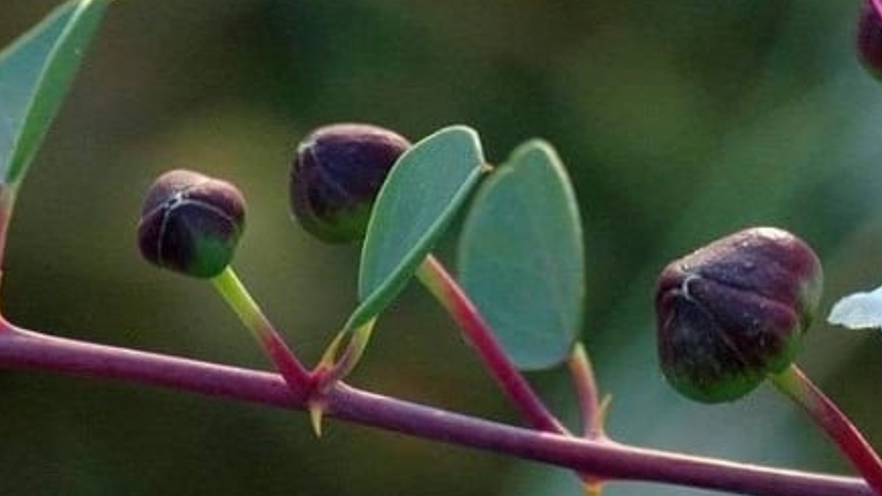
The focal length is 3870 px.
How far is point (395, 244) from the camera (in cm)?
28.4
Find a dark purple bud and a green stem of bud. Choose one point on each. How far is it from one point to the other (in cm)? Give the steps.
Dark purple bud: at (736, 312), depth: about 28.3 cm
Green stem of bud: at (486, 346), depth: about 29.2 cm
Offset across the image: about 1.9 cm
Depth offset = 29.2 - 28.3 = 0.9 cm
Straight-line distance = sqrt(offset across the image^2 + depth offset^2) = sqrt(1.9^2 + 0.9^2) = 2.1 cm
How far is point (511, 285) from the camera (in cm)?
30.7
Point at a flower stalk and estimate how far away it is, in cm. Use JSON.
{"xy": [848, 442], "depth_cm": 27.8}
